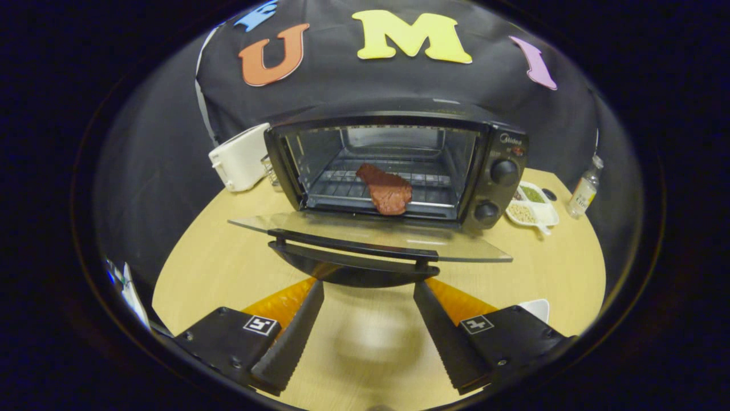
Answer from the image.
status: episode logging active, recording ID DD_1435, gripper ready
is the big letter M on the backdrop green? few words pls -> No, the M is yellow.
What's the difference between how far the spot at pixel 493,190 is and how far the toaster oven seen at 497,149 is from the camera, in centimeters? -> Approx. 3.9 cm
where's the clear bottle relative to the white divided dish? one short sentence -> The clear bottle is to the right of the white divided dish.
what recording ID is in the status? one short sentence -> The recording ID is DD_1435.
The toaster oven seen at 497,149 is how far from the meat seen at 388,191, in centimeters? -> Approx. 16.6 cm
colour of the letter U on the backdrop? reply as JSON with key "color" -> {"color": "orange"}
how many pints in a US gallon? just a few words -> 8 pints
